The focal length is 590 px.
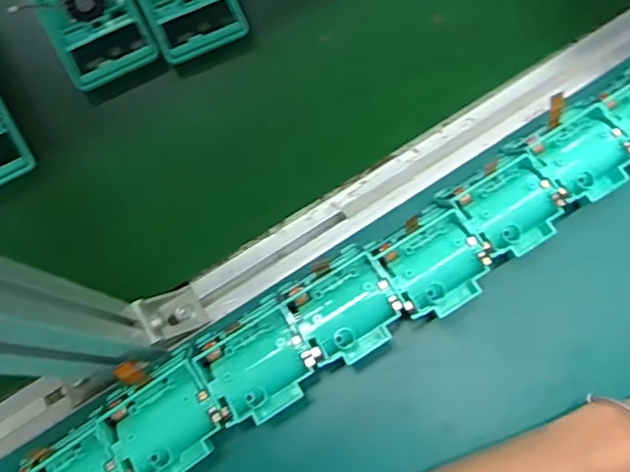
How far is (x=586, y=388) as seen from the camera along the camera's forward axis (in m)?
0.442

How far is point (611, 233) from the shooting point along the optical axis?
477 mm

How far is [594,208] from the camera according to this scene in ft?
1.568

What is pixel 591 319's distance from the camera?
0.459m

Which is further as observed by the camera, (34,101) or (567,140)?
(34,101)

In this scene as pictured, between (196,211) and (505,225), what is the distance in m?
0.307

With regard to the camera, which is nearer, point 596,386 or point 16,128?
point 596,386

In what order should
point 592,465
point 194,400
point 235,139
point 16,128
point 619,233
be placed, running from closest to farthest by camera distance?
point 592,465 → point 194,400 → point 619,233 → point 16,128 → point 235,139

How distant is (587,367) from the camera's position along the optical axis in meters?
0.447

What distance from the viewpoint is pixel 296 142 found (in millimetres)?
598

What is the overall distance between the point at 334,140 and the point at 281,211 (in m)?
0.090

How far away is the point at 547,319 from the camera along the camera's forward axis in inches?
17.82

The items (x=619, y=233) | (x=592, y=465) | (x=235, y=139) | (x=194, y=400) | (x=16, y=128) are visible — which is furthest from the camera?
(x=235, y=139)

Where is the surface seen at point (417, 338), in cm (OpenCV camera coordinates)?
(7.9, 7.8, 45.8)

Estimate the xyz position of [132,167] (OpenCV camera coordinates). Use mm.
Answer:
(-173, -66, 576)

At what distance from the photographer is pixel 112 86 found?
1.848ft

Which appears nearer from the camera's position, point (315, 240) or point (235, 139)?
point (315, 240)

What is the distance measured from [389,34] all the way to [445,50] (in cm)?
5.6

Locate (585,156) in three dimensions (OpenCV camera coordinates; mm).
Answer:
(210, -62, 445)

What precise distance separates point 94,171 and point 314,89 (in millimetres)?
222

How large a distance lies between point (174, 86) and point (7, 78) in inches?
5.74

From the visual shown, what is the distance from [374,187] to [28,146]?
1.012 ft

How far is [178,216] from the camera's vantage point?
23.38 inches
